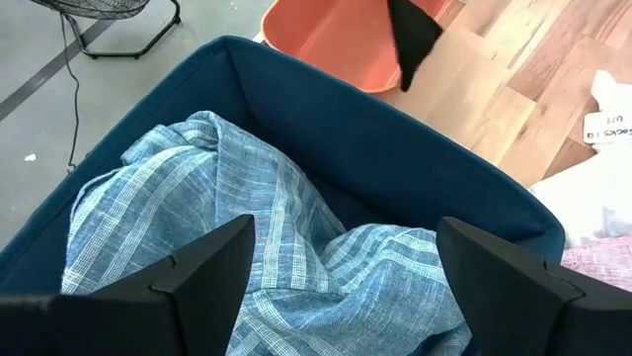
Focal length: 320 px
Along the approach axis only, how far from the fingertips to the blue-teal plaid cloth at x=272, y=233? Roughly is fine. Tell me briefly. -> Estimated 3 inches.
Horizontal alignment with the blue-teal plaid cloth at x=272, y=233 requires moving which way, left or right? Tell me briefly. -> Going by the photo, left.
